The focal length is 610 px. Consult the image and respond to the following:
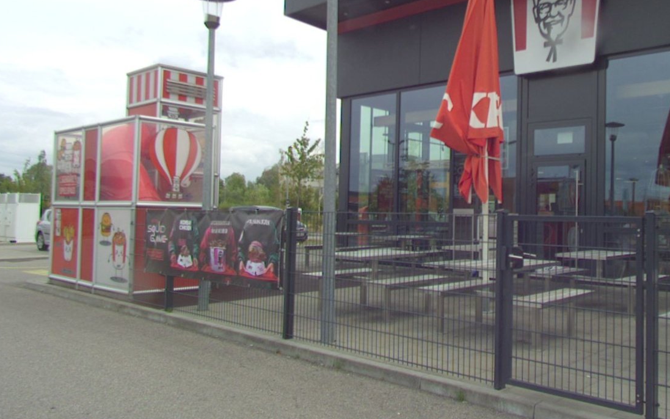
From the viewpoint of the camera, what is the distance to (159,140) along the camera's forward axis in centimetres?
1103

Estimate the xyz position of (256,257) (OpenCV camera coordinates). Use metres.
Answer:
(-0.79, 0.48, 6.46)

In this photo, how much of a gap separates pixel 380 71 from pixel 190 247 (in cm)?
837

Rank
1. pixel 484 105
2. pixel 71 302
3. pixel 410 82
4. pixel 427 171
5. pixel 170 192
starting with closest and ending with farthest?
pixel 484 105 → pixel 71 302 → pixel 170 192 → pixel 410 82 → pixel 427 171

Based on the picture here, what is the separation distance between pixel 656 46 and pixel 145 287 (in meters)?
8.94

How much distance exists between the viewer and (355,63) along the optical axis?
15101 mm

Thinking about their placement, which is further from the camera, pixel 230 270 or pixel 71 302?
pixel 71 302

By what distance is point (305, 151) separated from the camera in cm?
2914

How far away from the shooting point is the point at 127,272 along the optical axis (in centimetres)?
877

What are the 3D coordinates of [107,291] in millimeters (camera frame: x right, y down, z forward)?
(-3271, 1152, 9425)

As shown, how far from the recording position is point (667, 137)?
1320 cm

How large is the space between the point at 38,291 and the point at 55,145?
239 cm

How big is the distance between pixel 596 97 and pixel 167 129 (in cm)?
773

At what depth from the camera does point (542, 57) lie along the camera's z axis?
11146mm

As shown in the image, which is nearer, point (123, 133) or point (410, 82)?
point (123, 133)

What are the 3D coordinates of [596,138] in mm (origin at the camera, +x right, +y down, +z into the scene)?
(4763, -1253, 10590)

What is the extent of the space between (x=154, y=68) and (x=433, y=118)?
568 centimetres

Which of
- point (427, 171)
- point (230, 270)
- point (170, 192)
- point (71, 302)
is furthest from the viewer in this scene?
point (427, 171)

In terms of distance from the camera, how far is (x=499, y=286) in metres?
10.5

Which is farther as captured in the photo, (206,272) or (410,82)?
(410,82)

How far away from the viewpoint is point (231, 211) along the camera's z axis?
696 centimetres

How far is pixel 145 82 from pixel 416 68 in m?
5.77

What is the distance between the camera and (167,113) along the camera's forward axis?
36.5 feet
